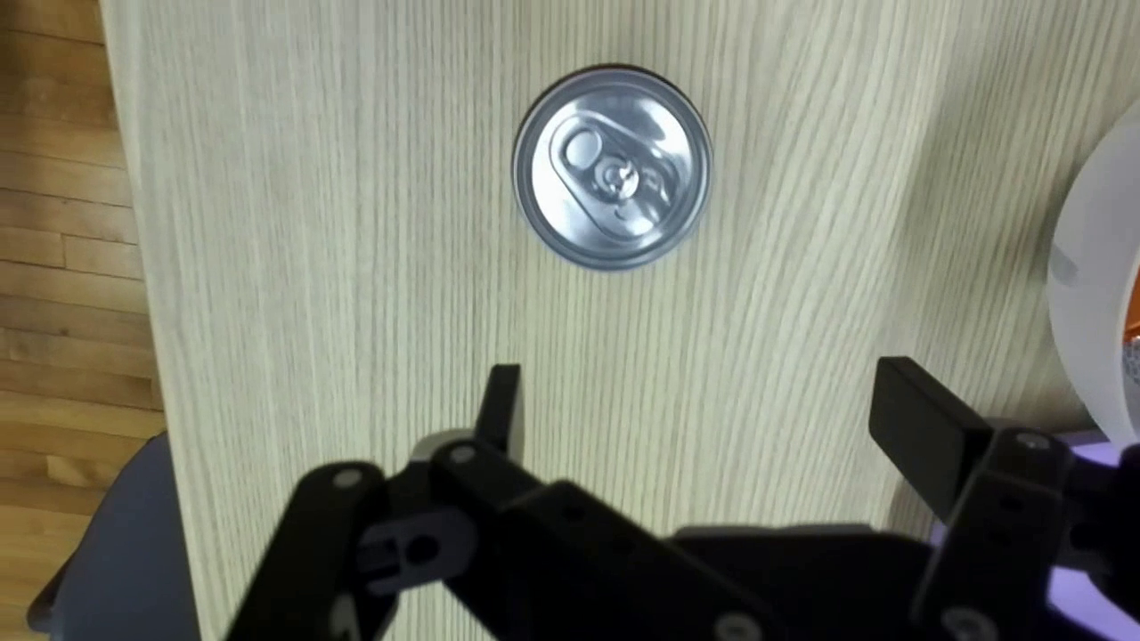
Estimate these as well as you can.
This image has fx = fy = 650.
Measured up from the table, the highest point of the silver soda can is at four inches.
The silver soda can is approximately two inches in width.
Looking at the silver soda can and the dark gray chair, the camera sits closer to the silver soda can.
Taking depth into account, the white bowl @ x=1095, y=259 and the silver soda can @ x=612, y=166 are seven inches apart.
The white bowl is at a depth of nine inches.
